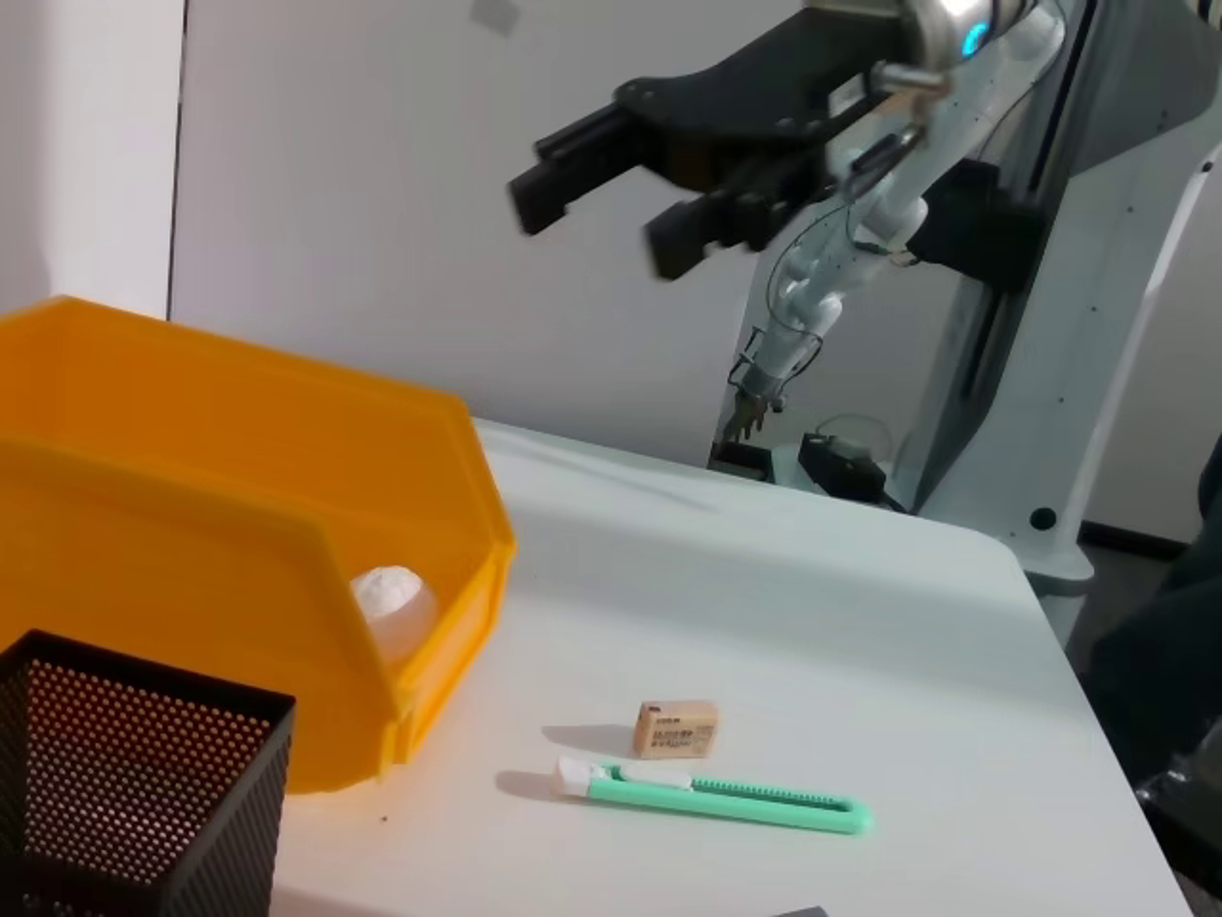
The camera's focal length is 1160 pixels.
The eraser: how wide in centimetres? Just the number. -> 2.5
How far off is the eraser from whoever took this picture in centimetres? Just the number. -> 47.7
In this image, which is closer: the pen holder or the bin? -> pen holder
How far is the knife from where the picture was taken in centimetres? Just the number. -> 44.9
